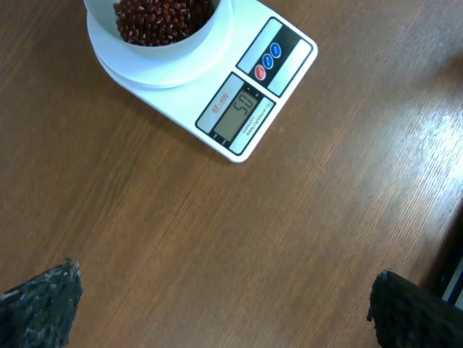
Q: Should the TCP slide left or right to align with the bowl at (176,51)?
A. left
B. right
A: A
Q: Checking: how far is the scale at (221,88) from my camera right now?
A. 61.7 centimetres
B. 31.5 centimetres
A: B
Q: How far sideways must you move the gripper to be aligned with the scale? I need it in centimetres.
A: Left 1.0 centimetres
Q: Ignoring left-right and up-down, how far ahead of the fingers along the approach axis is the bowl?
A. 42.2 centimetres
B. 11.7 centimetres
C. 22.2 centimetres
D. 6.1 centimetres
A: C
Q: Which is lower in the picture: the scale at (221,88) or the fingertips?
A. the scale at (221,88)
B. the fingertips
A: B
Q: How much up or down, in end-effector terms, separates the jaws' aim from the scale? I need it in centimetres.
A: Up 1.1 centimetres
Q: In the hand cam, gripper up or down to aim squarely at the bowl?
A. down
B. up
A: B
